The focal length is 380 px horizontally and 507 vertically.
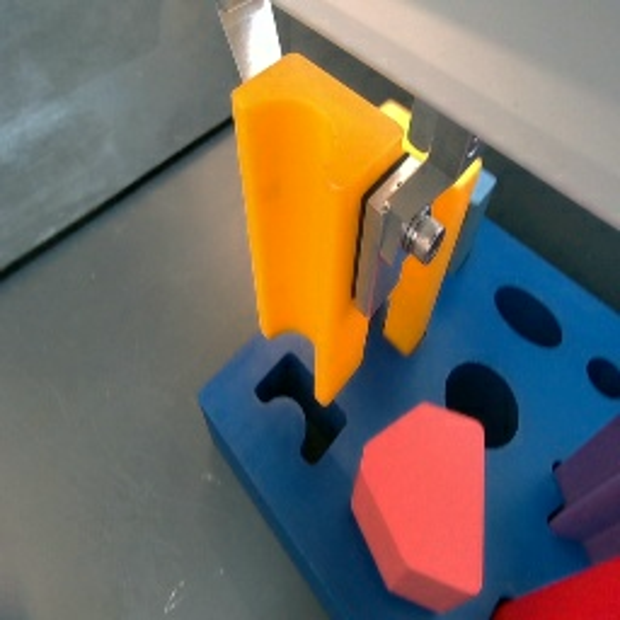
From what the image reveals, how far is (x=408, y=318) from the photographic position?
0.717 ft

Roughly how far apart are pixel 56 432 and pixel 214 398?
0.13 m

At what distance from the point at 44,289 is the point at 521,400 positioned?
375 millimetres

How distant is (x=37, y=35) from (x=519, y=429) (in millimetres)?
461

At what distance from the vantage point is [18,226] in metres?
0.33

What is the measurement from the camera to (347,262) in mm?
122

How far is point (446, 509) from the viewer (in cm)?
14.7

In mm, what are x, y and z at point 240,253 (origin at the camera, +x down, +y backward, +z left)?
(-39, -346, 57)

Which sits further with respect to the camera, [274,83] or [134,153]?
[134,153]

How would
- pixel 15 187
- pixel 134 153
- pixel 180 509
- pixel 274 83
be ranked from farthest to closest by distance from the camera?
pixel 134 153 → pixel 15 187 → pixel 180 509 → pixel 274 83

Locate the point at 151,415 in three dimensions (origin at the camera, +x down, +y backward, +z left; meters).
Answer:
(0.058, -0.274, 0.110)

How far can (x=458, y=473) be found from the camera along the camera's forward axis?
154 mm

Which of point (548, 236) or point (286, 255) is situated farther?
point (548, 236)

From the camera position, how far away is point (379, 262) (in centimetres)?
11.7

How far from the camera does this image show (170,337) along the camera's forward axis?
30.4 centimetres

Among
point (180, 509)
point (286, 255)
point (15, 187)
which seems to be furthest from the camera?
point (15, 187)

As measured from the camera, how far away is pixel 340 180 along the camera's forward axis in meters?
0.10

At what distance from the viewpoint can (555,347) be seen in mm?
247

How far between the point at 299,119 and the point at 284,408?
5.34 inches

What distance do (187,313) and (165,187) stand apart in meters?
0.13

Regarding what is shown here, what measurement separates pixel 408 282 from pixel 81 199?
316 millimetres

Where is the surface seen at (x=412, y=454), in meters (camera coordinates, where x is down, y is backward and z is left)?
(0.045, -0.157, -0.046)

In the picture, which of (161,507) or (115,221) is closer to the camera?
(161,507)
